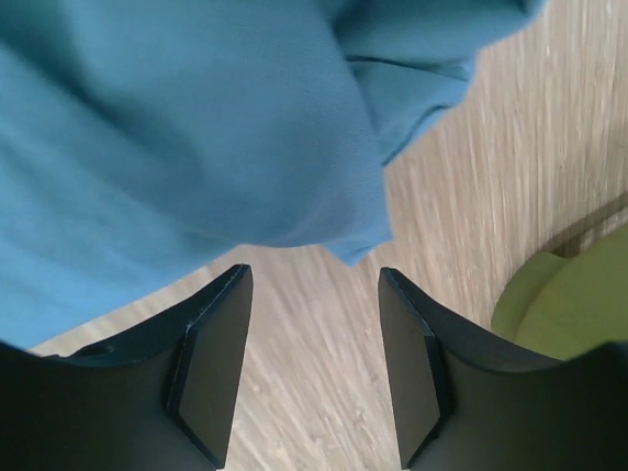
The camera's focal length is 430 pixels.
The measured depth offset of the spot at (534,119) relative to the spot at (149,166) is 95 mm.
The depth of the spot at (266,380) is 239 mm.
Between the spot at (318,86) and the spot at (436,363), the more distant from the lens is the spot at (318,86).
